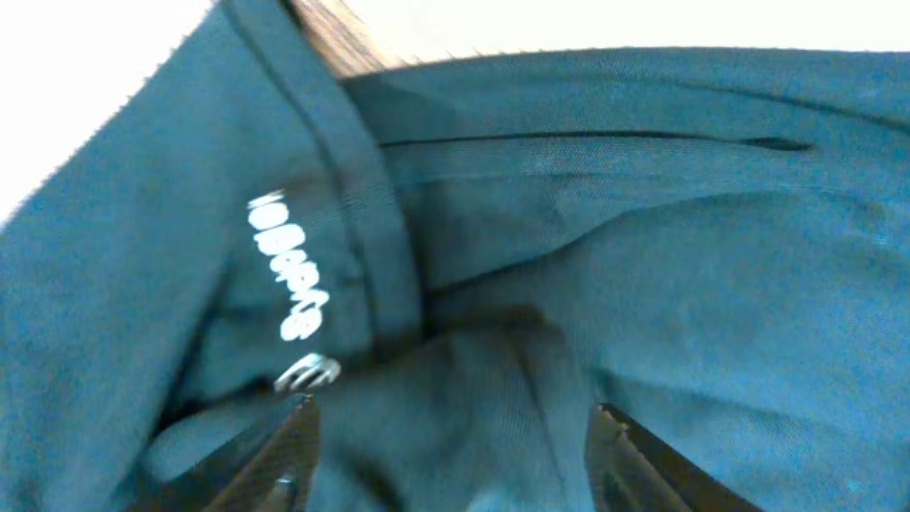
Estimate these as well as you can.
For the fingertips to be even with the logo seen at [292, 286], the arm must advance 2.3in.
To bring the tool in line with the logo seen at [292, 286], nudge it left.
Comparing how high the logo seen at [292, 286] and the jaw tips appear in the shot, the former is higher.
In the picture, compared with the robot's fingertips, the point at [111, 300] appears higher.
